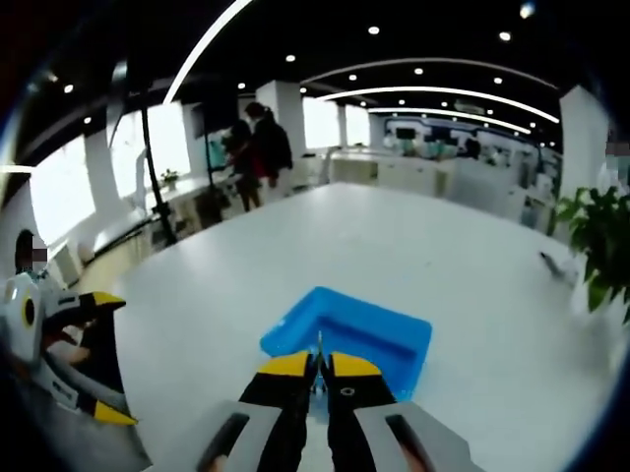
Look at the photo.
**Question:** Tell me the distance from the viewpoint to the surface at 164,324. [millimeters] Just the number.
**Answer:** 297

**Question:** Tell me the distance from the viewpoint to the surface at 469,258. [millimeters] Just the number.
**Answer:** 417

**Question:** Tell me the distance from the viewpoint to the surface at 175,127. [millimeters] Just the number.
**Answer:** 2577

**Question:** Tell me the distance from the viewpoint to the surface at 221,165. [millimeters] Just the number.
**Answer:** 1499

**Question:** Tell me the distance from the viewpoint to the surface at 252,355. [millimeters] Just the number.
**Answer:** 257

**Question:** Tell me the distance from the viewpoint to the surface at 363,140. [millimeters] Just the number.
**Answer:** 5263

